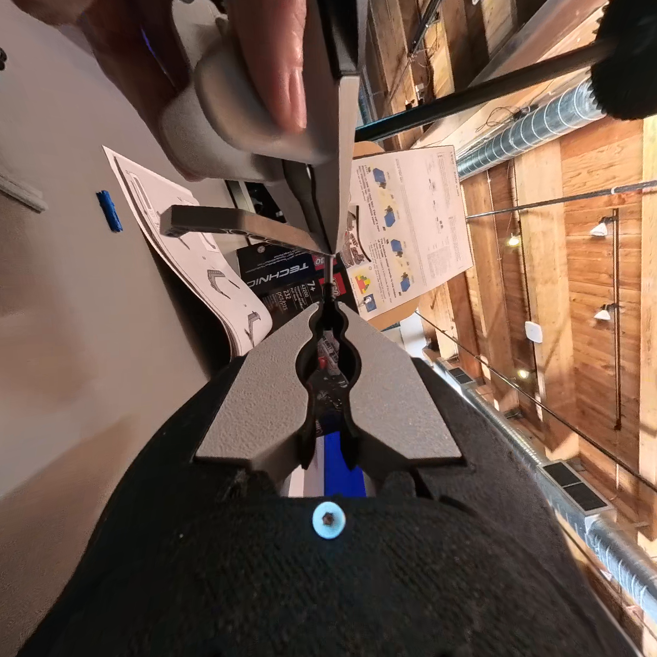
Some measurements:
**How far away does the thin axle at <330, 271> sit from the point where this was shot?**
0.138 meters, roughly.

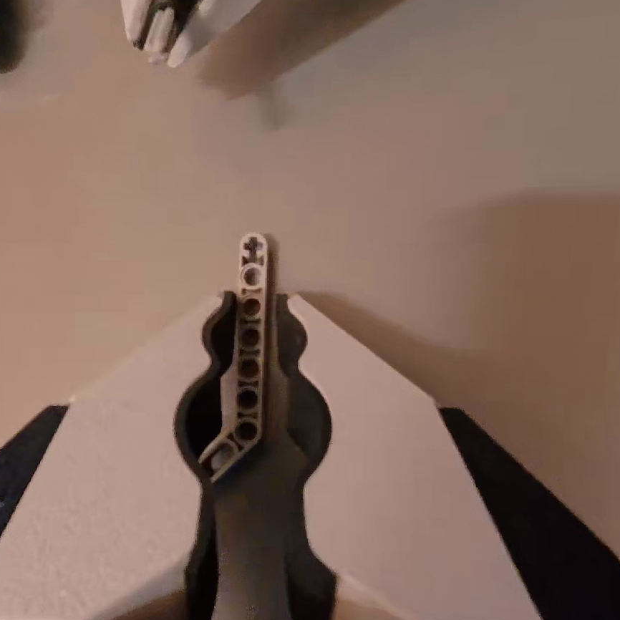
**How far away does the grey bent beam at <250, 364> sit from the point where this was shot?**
0.149 meters, roughly.

